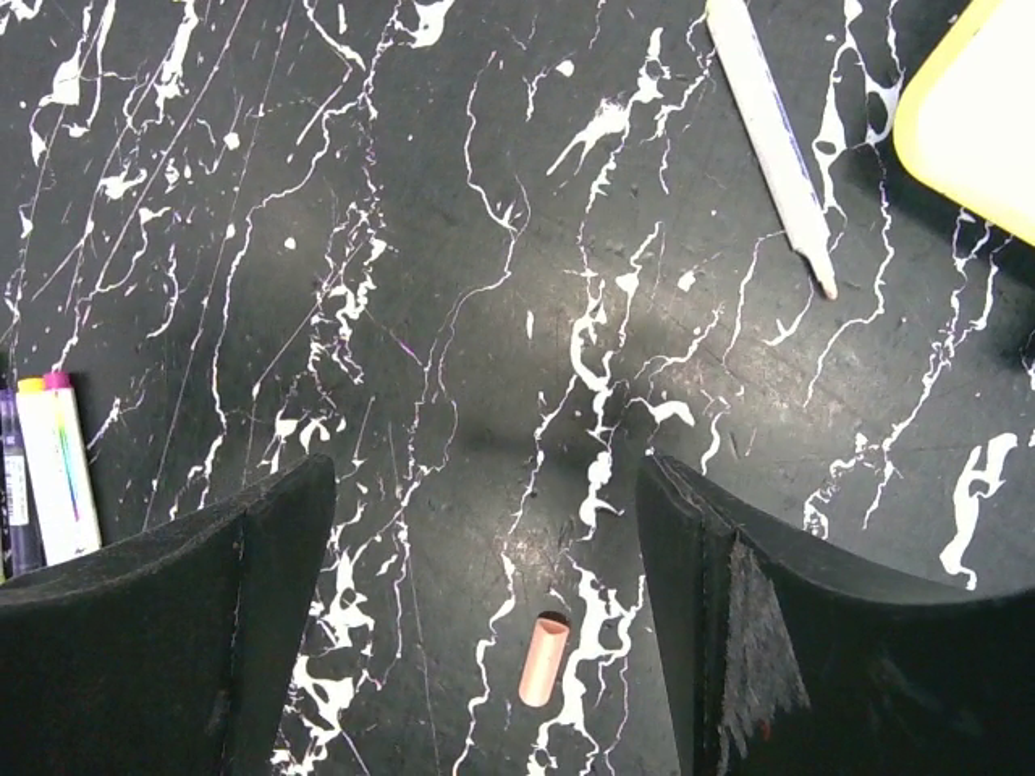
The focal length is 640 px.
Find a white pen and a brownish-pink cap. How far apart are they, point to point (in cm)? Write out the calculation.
White pen: pixel (731, 28), depth ≈ 22.2 cm
Brownish-pink cap: pixel (547, 634), depth ≈ 24.1 cm
Offset in the image plane ≈ 22.9 cm
Depth offset = 24.1 - 22.2 = 1.9 cm
Straight-line distance = √(offset in the image plane² + depth offset²) = √(22.9² + 1.9²) = 23.0 cm
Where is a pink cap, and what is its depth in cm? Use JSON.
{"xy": [55, 380], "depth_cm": 26.4}
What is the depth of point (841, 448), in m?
0.226
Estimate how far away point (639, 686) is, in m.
0.242
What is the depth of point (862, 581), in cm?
7.1
